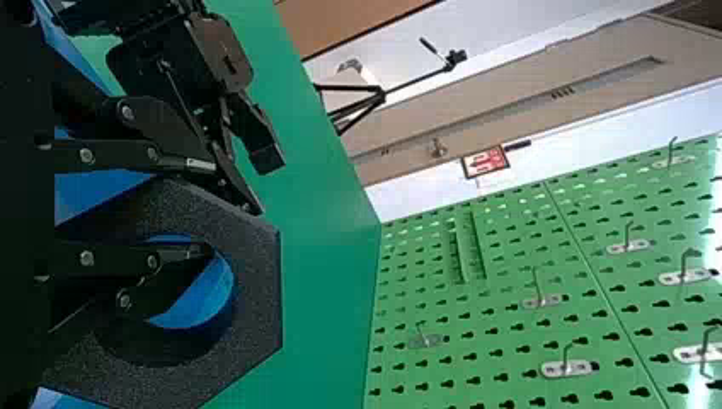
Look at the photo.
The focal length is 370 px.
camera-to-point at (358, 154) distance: 202.9 cm
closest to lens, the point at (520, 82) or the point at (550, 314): the point at (550, 314)
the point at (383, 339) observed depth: 83.3 cm
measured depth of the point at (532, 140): 145.8 cm
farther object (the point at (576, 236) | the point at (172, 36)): the point at (576, 236)
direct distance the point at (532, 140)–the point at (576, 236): 71.7 cm
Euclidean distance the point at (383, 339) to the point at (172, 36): 75.2 cm
